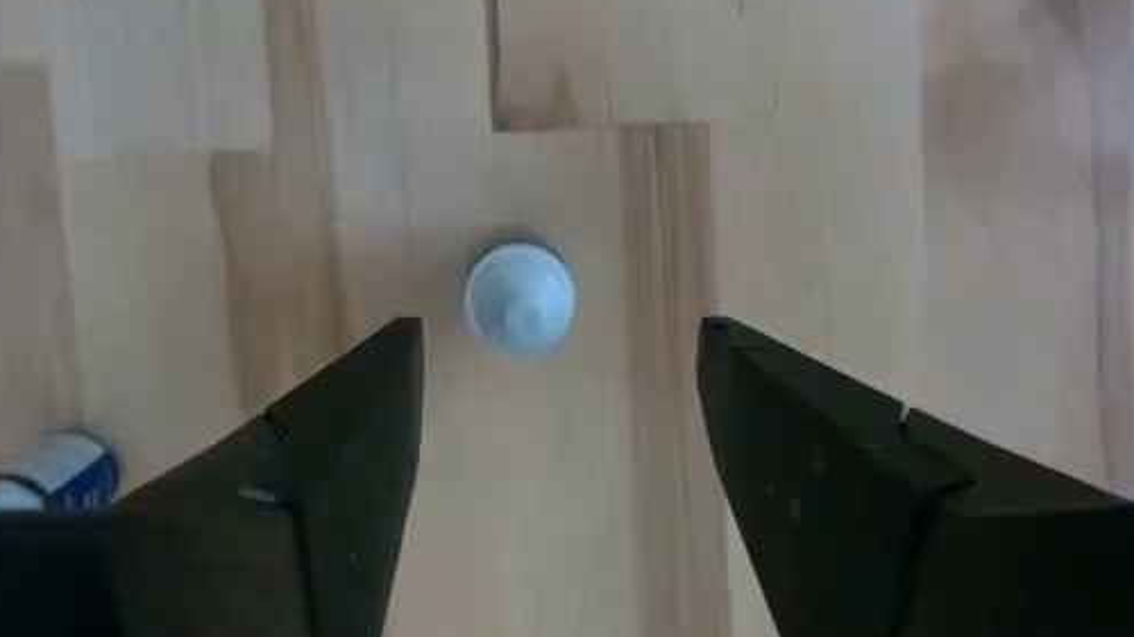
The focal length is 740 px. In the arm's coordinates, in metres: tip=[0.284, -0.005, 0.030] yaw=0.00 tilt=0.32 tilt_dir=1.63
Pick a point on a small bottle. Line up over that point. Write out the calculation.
Small bottle: at (60, 481)
Where the gripper would land: (561, 316)
Offset right in the picture ≈ -0.092 m
Offset up in the picture ≈ -0.027 m
Picture right, in the arm's axes = (cos(yaw), sin(yaw)) = (cos(0.00), sin(0.00)) = (1.000, 0.000)
Picture up, in the arm's axes = (-sin(yaw), cos(yaw)) = (0.000, 1.000)
Move = offset right × picture right + offset up × picture up = -0.092 × (1.000, 0.000) + (-0.027) × (0.000, 1.000) = (-0.092, -0.027) m
Target = tip + move = (0.284, -0.005) + (-0.092, -0.027) = (0.192, -0.032) m
Distance to move = √((-0.092)² + (-0.027)²) = 0.096 m
Lined up before the move (within 0.02 m)? 0.096 ≥ 0.02, so no
